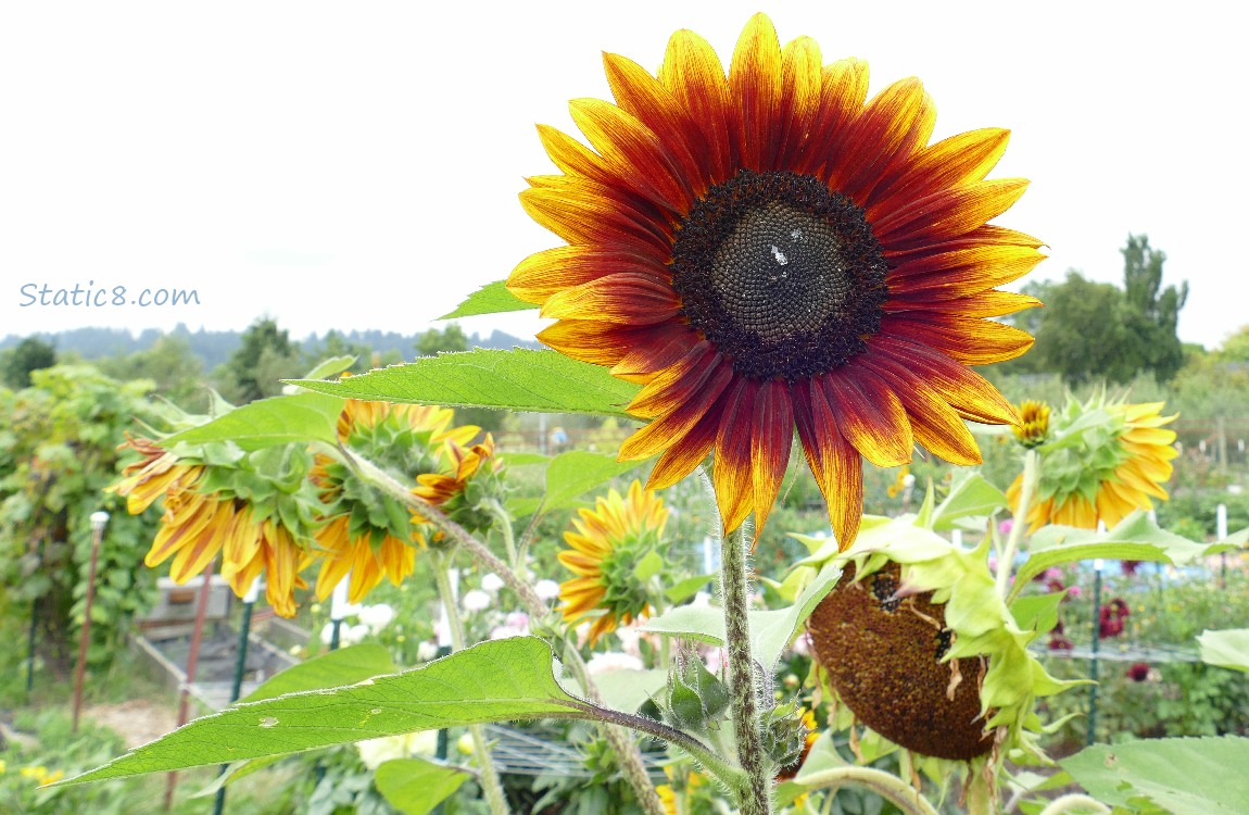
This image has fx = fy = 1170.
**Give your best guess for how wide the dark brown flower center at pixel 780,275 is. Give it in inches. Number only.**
2.5

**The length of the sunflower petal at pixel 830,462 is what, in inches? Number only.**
2.0

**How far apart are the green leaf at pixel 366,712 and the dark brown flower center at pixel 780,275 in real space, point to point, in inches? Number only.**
7.4

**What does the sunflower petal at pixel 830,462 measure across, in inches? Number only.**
0.6

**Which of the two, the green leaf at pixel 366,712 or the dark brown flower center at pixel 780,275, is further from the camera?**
dark brown flower center

